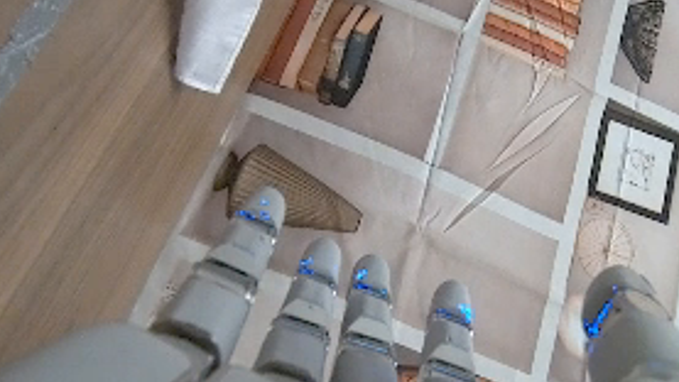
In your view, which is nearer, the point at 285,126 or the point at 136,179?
the point at 136,179

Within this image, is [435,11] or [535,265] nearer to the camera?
[535,265]

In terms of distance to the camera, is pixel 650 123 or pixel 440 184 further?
pixel 650 123

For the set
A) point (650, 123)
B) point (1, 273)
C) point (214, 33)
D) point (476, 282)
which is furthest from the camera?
point (650, 123)

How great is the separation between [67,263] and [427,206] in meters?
0.309

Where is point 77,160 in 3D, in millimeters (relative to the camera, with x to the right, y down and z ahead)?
(-137, -12, 313)

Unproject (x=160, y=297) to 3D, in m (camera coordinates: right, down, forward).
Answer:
(-0.148, 0.086, 0.471)

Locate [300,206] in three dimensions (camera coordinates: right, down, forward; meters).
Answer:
(-0.034, 0.016, 0.511)

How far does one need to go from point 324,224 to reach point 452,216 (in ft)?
0.407

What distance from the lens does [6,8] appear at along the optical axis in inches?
9.19

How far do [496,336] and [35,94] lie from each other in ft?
1.286

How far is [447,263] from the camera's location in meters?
0.507

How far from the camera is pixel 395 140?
550 mm

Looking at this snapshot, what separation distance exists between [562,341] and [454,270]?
123 millimetres

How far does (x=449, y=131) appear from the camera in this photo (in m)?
0.559

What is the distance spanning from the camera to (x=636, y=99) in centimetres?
59.7

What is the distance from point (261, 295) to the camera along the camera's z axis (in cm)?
48.1

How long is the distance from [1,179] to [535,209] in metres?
0.443

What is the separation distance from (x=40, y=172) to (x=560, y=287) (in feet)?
1.426

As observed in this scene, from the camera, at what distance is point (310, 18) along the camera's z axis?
1.959ft

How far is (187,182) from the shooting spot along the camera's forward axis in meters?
0.486

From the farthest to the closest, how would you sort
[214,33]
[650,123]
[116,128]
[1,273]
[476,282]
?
[650,123], [476,282], [214,33], [116,128], [1,273]

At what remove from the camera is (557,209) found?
53.9 cm
